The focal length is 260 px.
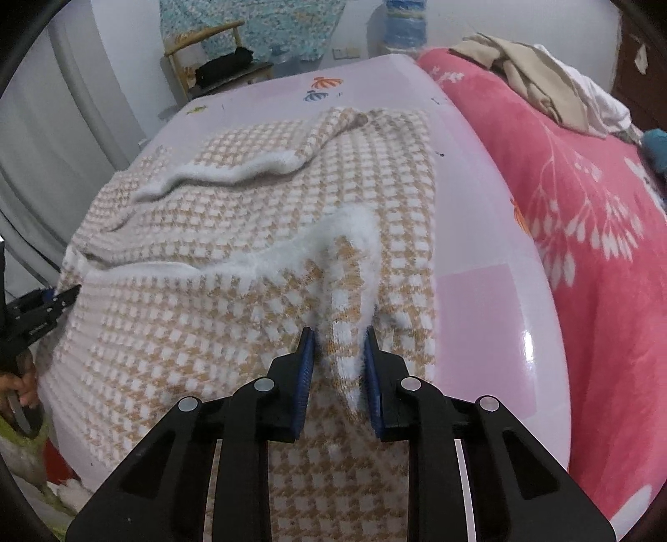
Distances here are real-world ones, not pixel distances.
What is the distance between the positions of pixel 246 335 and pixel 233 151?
0.174m

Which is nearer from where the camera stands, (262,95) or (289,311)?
(289,311)

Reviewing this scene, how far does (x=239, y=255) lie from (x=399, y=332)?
96 millimetres

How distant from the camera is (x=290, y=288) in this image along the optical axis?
0.122 m

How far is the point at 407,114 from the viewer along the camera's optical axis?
0.618 feet

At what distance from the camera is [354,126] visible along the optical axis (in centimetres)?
21.0

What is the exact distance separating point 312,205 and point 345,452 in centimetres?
14.3

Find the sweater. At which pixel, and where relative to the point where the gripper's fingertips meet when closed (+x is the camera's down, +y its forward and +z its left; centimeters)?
(249, 200), offset (-9.2, 5.2, 7.0)

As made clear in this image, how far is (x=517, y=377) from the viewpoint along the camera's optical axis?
11.1 centimetres

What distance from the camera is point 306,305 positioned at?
0.119 metres

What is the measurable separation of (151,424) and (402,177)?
22.1cm

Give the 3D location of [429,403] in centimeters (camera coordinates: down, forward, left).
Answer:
(3.9, 6.6, -2.7)

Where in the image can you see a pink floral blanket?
(584, 217)

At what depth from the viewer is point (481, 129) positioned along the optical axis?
0.233 meters

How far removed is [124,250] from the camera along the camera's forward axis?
0.516 ft

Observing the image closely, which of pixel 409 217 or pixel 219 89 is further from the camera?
pixel 219 89

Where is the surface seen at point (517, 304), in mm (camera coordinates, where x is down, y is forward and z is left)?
(20, 130, -110)

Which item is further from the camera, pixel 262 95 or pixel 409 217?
pixel 262 95

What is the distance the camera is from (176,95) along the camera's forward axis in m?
1.182
